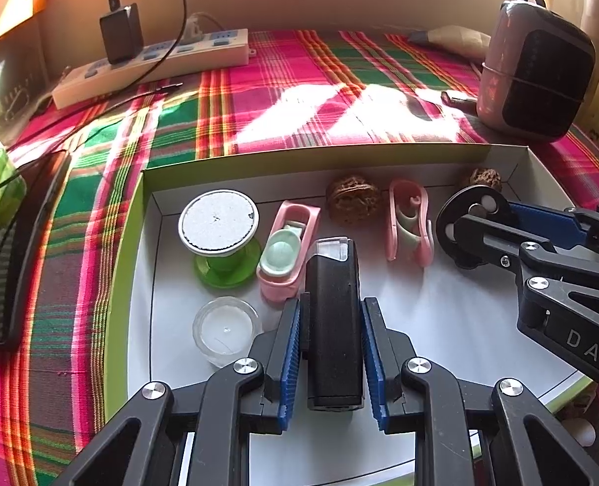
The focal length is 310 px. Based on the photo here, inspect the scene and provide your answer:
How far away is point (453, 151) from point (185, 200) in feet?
0.50

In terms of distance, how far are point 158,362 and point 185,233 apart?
0.06 meters

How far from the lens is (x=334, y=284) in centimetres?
11.0

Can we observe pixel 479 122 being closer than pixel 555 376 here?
No

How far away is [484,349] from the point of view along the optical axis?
0.388 feet

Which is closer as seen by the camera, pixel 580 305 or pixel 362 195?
pixel 580 305

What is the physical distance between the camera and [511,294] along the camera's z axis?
5.28 inches

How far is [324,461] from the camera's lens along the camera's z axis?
0.10m

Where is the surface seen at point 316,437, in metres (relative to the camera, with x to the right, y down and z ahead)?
(0.005, 0.075, 0.100)

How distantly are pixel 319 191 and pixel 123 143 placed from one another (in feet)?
0.55

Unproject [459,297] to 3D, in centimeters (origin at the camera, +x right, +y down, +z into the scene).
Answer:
(7.9, 2.8, 13.5)

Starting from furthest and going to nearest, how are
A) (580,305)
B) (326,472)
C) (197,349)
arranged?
(197,349)
(326,472)
(580,305)

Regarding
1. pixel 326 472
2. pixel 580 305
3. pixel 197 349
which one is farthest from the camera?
pixel 197 349

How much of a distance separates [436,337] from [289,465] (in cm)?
8.4

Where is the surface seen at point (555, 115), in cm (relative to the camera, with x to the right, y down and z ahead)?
(23.4, -11.8, 18.9)

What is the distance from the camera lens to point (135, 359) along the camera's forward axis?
4.03 inches

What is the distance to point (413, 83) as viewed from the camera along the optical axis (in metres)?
0.28

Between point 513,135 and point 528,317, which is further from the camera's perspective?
point 513,135

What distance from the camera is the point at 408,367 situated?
74mm

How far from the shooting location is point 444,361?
0.384 ft

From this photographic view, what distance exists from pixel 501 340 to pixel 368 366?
84 millimetres

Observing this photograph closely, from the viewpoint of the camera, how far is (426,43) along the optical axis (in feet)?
1.17

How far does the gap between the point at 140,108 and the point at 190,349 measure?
0.765ft
